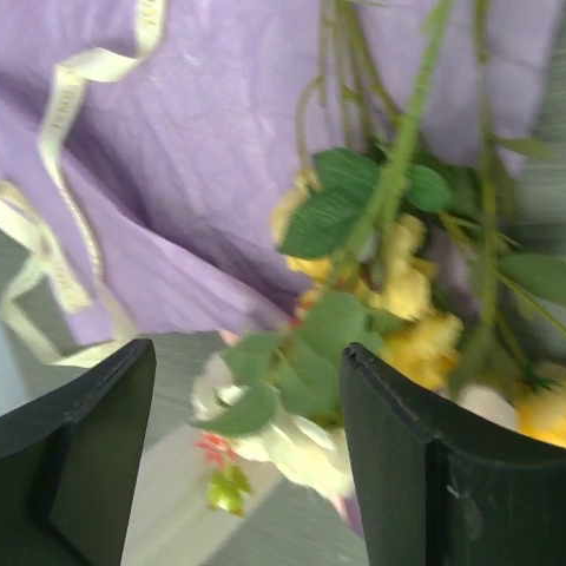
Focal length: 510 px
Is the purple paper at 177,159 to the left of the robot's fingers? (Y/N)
Y.
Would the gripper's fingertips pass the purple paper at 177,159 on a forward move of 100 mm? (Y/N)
N.
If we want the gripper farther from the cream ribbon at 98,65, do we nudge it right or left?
Right.
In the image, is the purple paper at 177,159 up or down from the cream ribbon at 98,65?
Down.
